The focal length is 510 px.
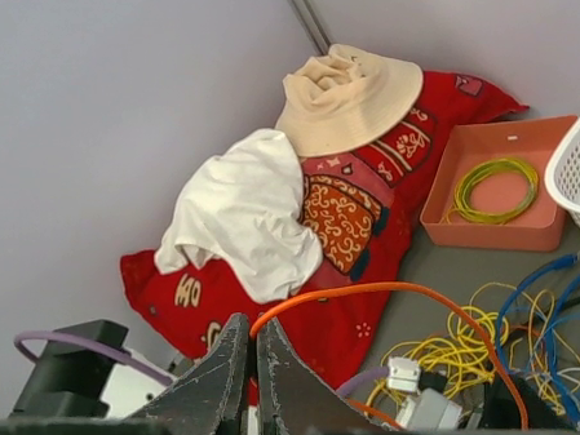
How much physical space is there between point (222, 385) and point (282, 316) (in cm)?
63.6

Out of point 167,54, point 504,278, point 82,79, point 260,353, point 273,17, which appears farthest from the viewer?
point 273,17

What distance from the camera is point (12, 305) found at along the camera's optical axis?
777 mm

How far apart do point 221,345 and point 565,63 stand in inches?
32.34

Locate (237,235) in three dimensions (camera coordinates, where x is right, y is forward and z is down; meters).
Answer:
(-0.077, 0.729, 0.027)

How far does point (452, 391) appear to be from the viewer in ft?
2.067

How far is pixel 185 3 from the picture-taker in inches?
33.79

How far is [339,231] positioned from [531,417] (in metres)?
0.445

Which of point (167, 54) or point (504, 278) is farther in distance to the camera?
point (167, 54)

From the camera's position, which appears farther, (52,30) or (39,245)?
(39,245)

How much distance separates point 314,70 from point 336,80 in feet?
0.181

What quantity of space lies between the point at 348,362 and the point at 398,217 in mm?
231

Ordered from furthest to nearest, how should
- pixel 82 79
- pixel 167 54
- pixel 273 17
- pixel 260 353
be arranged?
1. pixel 273 17
2. pixel 167 54
3. pixel 82 79
4. pixel 260 353

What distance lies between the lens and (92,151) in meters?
0.810

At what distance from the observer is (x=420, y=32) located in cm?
89.0

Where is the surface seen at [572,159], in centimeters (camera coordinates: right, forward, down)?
(38.2, 70.5, -7.8)

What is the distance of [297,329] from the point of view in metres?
0.718

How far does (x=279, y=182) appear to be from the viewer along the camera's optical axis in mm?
768

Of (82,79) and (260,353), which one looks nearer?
(260,353)

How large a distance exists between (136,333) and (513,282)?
0.654 m

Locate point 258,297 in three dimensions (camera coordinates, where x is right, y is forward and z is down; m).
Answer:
(-0.045, 0.721, 0.115)

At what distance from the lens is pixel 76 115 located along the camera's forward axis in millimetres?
782

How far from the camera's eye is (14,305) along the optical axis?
77.9 centimetres
